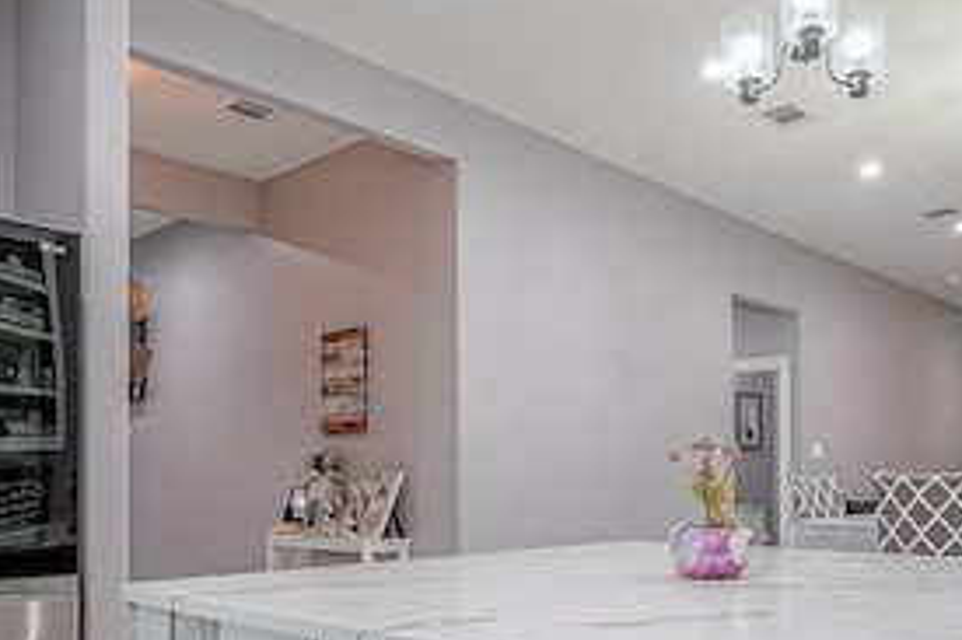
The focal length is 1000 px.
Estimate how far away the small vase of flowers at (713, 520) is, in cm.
198.0
